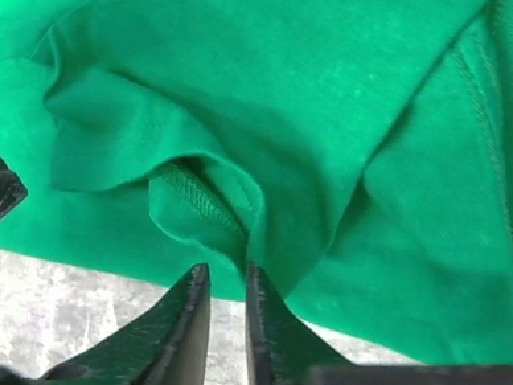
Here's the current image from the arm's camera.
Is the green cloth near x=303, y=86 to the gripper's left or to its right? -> I'm going with right.
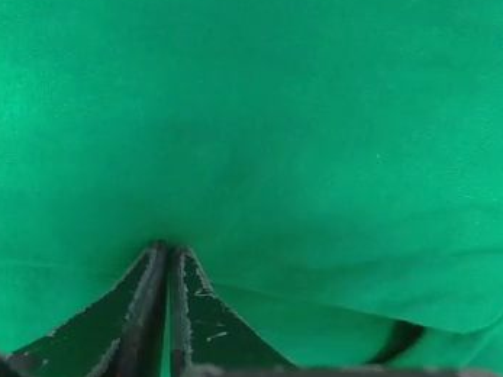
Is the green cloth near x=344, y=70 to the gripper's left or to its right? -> I'm going with right.
